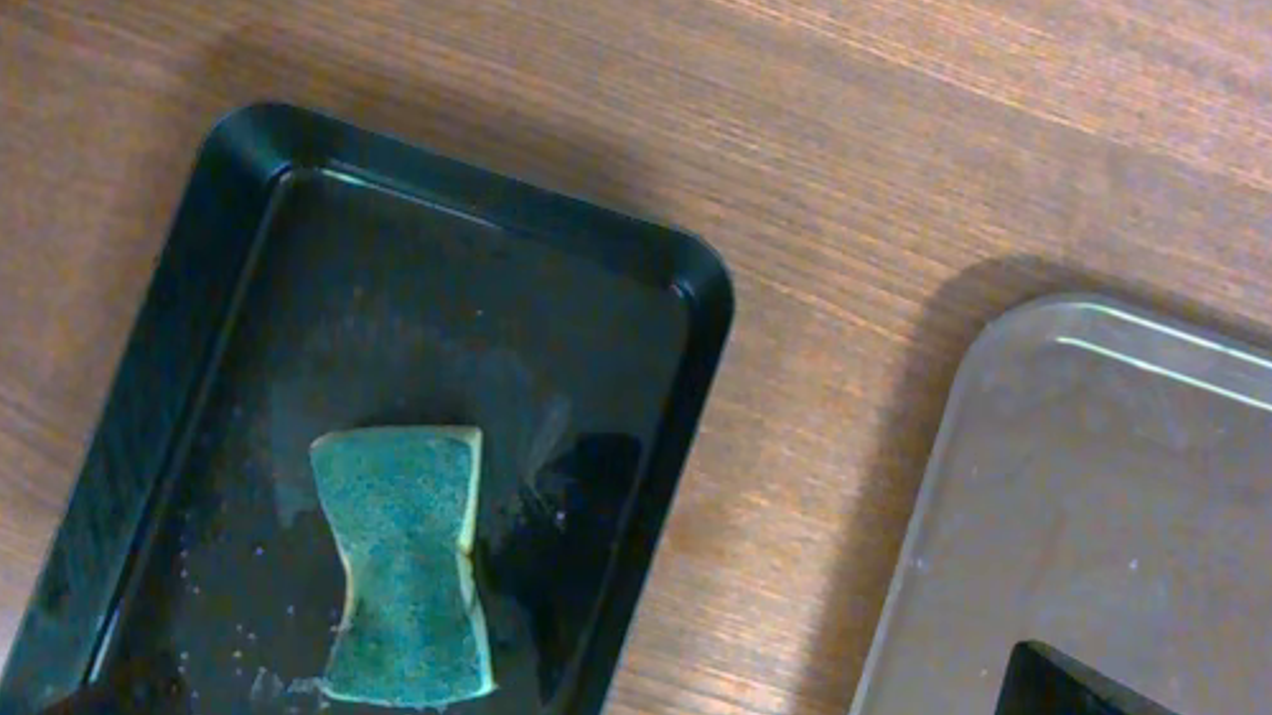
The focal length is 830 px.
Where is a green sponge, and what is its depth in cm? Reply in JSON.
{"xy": [398, 474], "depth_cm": 27.7}
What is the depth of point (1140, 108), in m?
0.32
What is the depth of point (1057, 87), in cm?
32.3
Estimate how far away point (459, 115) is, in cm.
32.3
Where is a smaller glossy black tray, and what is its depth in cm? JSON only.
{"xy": [390, 288], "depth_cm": 31.4}
